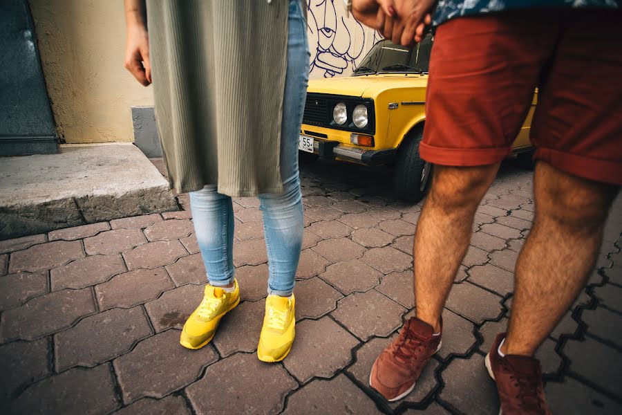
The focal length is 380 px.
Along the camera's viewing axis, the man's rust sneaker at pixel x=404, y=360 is 94 cm out.
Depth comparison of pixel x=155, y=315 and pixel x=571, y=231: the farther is pixel x=155, y=315.
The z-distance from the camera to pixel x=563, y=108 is 74 cm.
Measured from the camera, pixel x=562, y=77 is 73 cm away.
